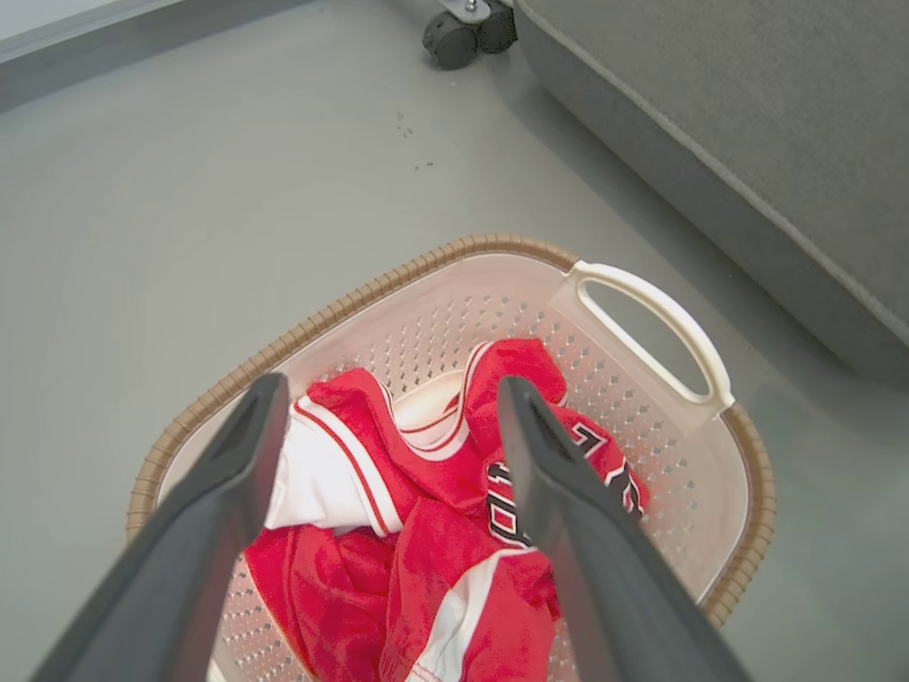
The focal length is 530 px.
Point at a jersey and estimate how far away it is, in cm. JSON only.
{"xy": [404, 482], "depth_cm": 31.8}
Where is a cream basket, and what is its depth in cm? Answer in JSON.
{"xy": [494, 287], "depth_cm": 34.1}
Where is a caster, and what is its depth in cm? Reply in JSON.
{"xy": [451, 38], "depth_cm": 58.1}
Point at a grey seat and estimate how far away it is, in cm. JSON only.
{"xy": [836, 123], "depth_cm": 32.4}
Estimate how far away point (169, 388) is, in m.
0.429
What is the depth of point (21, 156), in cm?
52.7
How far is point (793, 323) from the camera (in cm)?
48.6
